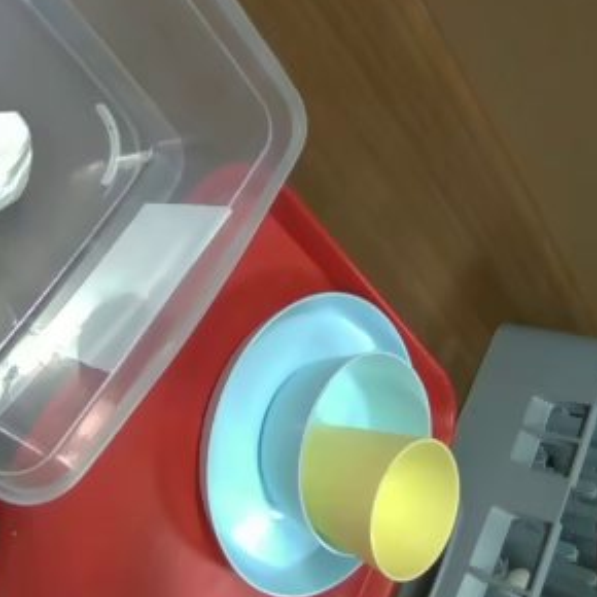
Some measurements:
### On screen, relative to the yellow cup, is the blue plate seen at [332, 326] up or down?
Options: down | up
up

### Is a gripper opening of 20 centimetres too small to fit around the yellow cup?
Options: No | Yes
No

